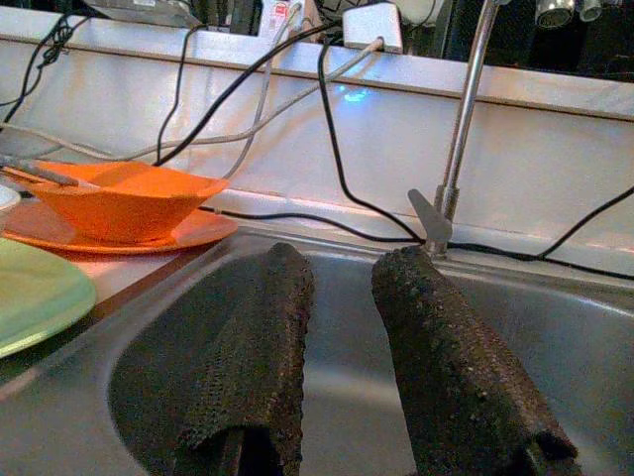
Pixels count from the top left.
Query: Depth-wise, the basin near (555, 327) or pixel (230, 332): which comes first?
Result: Pixel (230, 332)
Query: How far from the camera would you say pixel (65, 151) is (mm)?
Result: 557mm
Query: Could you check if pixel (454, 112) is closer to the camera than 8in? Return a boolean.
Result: False
